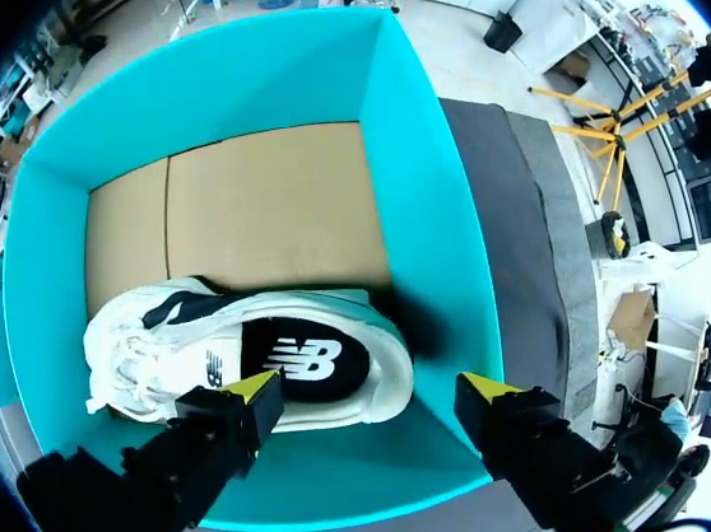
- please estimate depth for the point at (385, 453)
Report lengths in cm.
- approximately 14.0 centimeters
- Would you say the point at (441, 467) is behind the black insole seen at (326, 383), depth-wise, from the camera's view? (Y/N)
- N
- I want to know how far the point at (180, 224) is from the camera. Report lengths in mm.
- approximately 217 millimeters
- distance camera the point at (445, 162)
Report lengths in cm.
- approximately 11.0 centimeters
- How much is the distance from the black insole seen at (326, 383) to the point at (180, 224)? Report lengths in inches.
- approximately 7.8 inches
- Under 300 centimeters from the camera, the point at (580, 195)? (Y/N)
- Y
